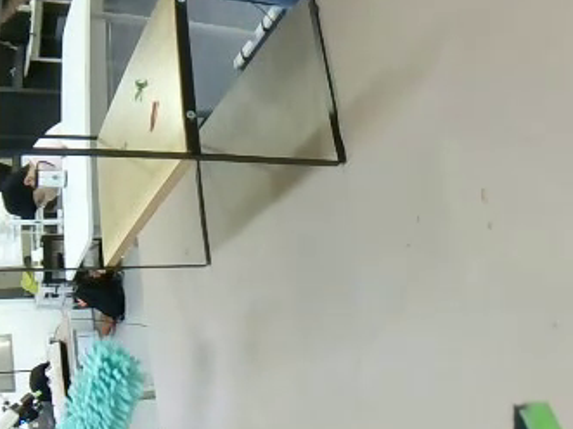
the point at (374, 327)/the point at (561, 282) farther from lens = point at (374, 327)
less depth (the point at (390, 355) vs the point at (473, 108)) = point at (473, 108)
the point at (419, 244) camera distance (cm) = 51
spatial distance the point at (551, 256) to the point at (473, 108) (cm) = 13
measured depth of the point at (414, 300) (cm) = 52
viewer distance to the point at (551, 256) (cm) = 39
